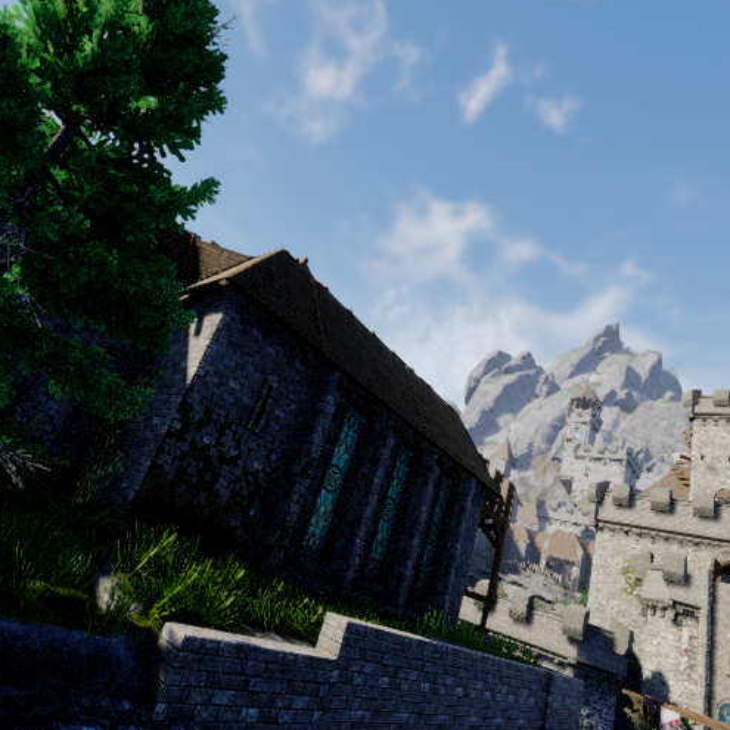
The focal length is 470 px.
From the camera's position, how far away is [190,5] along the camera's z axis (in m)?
6.03

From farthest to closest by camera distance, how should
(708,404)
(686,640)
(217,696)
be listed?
(708,404)
(686,640)
(217,696)

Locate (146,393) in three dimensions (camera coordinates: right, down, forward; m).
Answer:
(-2.45, 0.32, 5.14)

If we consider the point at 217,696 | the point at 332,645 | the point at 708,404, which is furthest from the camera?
the point at 708,404

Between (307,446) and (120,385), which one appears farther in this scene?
(307,446)

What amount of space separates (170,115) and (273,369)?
7317 mm

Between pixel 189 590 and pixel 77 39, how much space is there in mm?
7140

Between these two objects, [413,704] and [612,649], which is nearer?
[413,704]

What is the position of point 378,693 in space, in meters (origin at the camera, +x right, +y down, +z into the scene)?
(0.22, 5.92, 8.24)

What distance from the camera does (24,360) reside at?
4750mm

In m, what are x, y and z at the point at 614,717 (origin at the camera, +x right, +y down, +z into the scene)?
(17.70, 25.25, 33.53)

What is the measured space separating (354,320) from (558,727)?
47.7 feet

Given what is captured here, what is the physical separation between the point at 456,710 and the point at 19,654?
361 inches

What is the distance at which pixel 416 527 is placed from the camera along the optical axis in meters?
16.5

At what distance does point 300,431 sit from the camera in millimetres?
13166

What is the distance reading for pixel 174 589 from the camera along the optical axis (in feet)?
22.9

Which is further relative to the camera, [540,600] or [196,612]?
[540,600]

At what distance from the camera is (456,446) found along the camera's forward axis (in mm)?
19635

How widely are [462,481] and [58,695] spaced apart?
16222 millimetres

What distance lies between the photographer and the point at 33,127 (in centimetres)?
441

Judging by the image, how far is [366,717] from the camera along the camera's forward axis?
7.97 metres

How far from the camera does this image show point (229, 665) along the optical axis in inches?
237

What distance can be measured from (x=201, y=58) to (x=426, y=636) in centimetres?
1235
